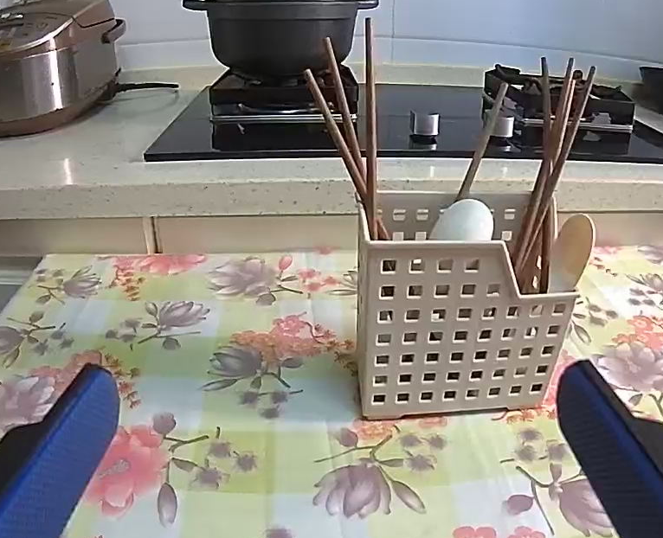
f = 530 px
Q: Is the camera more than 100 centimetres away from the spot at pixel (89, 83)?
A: No.
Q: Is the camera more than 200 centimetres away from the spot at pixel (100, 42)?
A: No.
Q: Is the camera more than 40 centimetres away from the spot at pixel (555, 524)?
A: No.
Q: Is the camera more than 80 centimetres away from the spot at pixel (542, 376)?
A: No.
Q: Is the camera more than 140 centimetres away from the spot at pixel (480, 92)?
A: No.
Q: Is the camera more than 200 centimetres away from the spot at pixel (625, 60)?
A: No.
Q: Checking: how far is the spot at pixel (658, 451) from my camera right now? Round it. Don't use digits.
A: Eight centimetres.
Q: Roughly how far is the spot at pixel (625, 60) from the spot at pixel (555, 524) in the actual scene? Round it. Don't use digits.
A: One hundred sixteen centimetres.
